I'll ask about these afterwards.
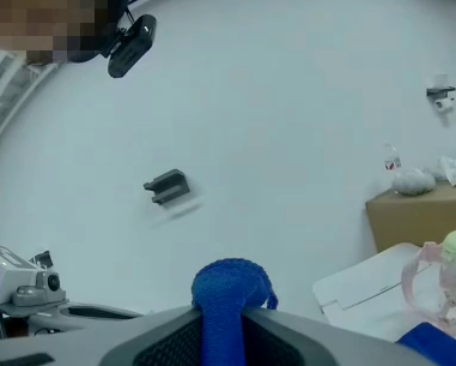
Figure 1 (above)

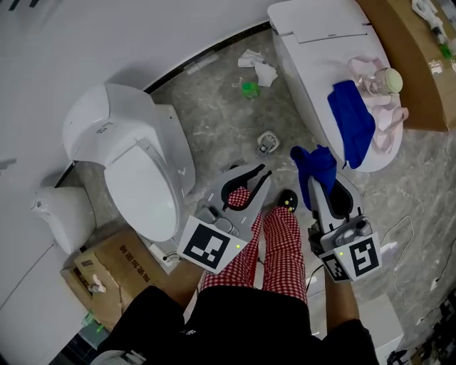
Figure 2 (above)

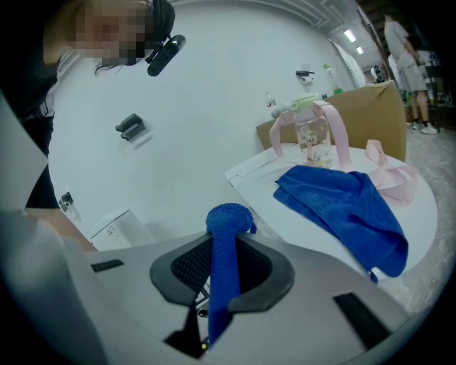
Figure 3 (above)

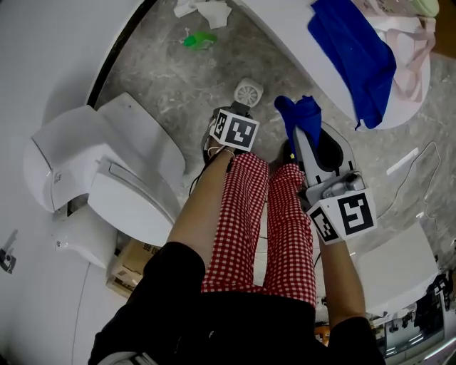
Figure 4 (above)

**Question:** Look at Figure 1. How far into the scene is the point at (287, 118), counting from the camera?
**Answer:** 82.9 cm

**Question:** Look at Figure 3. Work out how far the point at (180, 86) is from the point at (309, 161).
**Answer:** 90.5 cm

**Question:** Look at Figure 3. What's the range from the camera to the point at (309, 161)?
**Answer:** 23.2 cm

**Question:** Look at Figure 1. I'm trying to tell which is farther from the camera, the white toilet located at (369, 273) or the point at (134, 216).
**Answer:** the point at (134, 216)

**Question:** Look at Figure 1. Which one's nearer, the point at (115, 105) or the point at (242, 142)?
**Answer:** the point at (242, 142)

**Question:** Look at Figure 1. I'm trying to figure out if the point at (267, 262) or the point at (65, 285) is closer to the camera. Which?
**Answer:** the point at (267, 262)

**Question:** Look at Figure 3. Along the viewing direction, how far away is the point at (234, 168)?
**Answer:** 58.1 cm

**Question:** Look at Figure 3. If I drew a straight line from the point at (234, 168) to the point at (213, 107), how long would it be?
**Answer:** 48.9 cm

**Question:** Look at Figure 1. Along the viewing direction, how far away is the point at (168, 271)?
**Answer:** 78.7 cm

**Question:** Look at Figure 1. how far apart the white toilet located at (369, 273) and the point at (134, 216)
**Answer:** 102.6 cm

